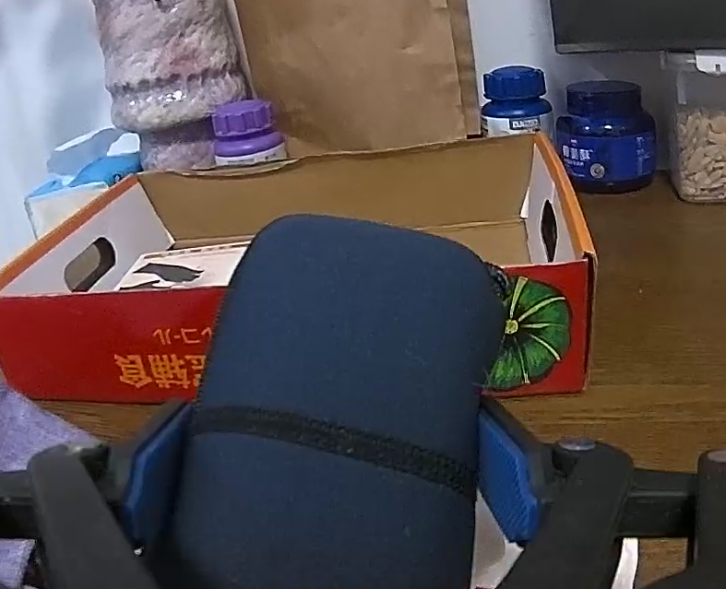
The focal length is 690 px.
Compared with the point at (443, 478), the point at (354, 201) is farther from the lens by 15.6 in.
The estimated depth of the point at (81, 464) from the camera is 3.5 in.
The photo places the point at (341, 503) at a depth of 4.4 in.
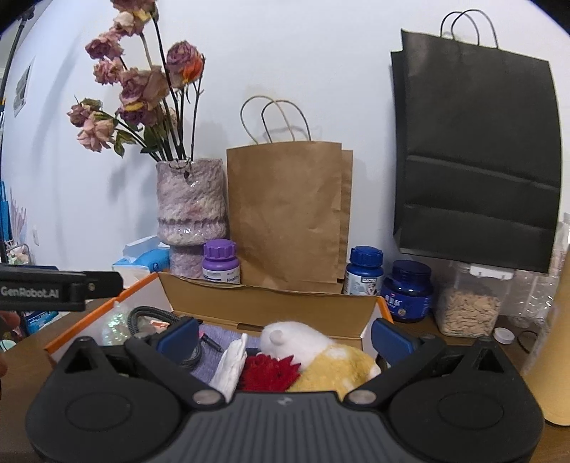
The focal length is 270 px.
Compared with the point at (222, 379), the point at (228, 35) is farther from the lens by 8.9 in.
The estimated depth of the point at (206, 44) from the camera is 16.4 in.
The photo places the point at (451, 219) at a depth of 11.2 in.
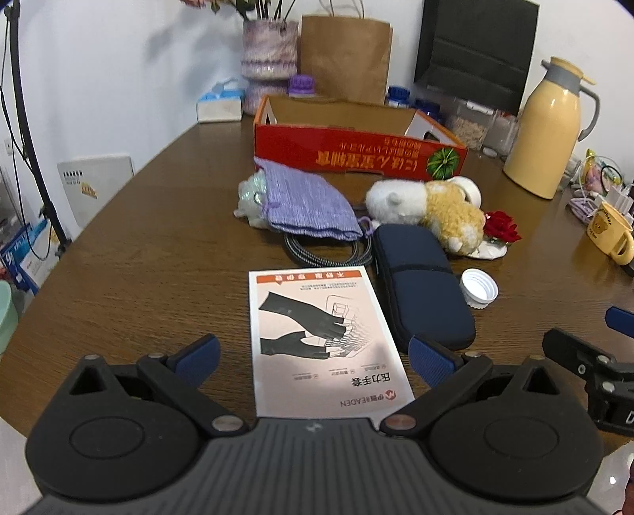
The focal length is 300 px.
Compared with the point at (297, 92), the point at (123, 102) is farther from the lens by 4.1 in.
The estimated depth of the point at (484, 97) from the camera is 20.4 in.
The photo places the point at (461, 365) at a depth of 3.8 in.
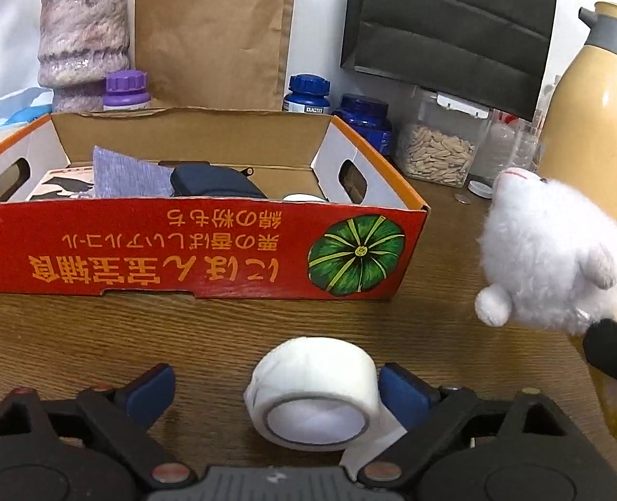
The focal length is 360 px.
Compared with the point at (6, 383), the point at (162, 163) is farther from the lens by 9.4 in.
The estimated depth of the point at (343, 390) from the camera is 4.5 in.
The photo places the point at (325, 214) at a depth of 7.4 in.
